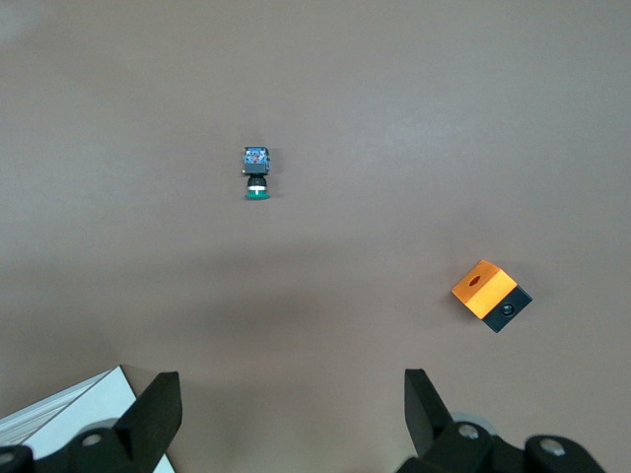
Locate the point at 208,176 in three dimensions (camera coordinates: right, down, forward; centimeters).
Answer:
(-17.7, -9.9, 61.8)

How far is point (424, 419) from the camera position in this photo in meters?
0.12

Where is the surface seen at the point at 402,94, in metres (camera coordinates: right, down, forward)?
(0.129, -0.220, 0.580)

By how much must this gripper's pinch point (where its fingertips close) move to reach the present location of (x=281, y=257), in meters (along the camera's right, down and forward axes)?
(-0.049, -0.027, 0.465)

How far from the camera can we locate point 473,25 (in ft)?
1.83

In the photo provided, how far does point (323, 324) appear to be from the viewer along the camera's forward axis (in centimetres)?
64.1

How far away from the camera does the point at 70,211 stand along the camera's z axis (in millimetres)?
641

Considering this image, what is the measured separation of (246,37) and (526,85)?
430 millimetres

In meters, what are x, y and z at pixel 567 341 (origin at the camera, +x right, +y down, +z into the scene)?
(0.408, 0.169, 0.618)

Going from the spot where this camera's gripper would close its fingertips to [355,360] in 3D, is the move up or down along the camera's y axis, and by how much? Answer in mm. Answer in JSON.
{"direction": "down", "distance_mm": 148}

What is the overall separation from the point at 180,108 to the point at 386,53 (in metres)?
0.33

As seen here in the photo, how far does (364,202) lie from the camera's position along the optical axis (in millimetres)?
607

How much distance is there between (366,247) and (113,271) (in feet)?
1.42

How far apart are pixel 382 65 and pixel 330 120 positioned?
4.41 inches

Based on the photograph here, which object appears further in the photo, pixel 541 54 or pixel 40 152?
pixel 40 152

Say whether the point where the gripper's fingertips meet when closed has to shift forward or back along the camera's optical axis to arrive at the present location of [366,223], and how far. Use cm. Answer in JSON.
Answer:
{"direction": "forward", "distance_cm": 44.8}

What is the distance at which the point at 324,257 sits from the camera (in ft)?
2.05

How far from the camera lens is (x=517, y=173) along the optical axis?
23.04 inches

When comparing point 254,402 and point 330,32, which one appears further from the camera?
point 254,402

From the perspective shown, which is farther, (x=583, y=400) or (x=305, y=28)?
(x=583, y=400)

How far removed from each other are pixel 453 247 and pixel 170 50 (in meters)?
0.54

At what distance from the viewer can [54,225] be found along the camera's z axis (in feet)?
2.12

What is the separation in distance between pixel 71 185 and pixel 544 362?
84.1 centimetres

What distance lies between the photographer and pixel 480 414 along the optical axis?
647 millimetres

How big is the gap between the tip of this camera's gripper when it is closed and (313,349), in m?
0.50
